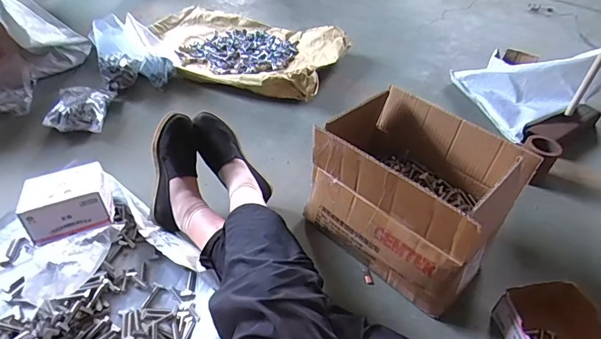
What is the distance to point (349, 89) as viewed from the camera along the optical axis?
1.40 metres

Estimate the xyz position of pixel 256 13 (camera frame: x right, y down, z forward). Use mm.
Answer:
(-209, -738, 1902)

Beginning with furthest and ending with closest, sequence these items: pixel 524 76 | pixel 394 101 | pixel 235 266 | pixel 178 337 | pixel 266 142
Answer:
pixel 524 76 > pixel 266 142 > pixel 394 101 > pixel 178 337 > pixel 235 266

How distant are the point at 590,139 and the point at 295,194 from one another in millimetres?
947

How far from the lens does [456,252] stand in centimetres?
63.7

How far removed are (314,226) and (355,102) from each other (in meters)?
0.64

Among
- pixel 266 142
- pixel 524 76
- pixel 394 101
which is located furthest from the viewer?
pixel 524 76

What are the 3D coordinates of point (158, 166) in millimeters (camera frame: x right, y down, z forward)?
(-299, -6, 845)

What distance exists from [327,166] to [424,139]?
0.788 ft

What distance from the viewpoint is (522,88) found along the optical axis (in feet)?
4.32

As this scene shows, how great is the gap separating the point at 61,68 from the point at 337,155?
109.7cm

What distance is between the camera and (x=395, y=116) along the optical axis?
895mm

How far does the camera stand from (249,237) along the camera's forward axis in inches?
24.44

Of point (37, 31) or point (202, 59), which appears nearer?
point (37, 31)

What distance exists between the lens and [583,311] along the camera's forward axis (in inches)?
28.15

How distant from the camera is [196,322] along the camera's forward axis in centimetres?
70.1

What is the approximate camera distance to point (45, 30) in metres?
1.22

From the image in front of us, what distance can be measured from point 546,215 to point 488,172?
340 millimetres

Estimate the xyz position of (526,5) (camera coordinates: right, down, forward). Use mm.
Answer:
(1257, -912, 2235)

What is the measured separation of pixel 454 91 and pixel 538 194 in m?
0.53

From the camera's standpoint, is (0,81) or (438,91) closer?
(0,81)

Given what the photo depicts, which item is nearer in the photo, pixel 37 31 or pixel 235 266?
pixel 235 266

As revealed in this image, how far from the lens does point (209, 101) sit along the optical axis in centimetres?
126.9
